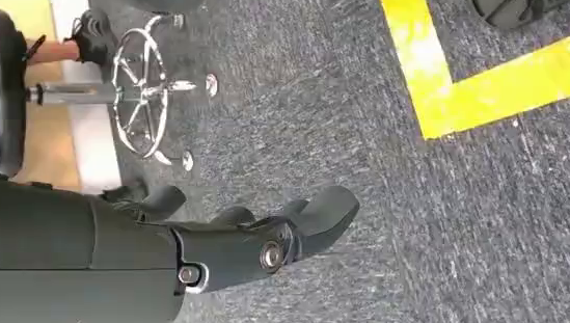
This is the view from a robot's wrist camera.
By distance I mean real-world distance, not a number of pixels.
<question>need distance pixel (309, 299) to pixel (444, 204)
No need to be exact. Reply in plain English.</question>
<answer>Between pixel (309, 299) and pixel (444, 204), the distance is 314 mm.</answer>
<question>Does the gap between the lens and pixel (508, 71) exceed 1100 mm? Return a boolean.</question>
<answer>false</answer>
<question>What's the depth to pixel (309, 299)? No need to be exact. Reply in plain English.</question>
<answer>In this image, the depth of pixel (309, 299) is roughly 799 mm.</answer>
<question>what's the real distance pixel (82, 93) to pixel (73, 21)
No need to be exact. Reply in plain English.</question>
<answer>Going straight from pixel (82, 93) to pixel (73, 21) covers 625 mm.</answer>
